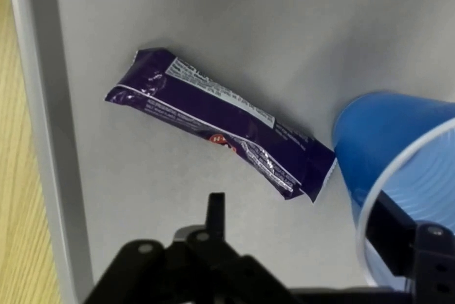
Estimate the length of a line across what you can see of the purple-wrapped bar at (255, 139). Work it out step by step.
Actual size ≈ 14.2 cm
Endpoints: (128, 70), (327, 179)
Size in pixels = √((327 - 128)² + (179 - 70)²) = 227 px
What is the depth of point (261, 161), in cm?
21.1
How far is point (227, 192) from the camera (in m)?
0.256
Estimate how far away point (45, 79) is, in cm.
21.6
